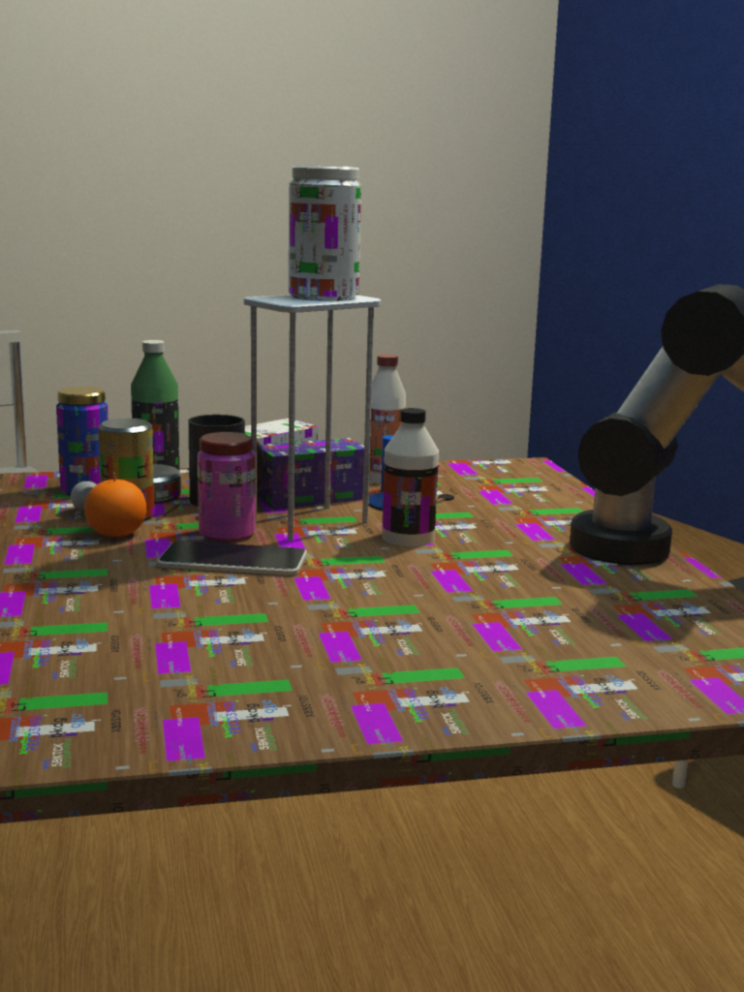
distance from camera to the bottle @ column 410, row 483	134 centimetres
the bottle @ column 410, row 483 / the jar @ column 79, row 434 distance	46 centimetres
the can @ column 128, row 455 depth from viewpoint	139 centimetres
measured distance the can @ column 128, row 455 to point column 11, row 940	106 centimetres
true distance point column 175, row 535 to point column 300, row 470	20 centimetres
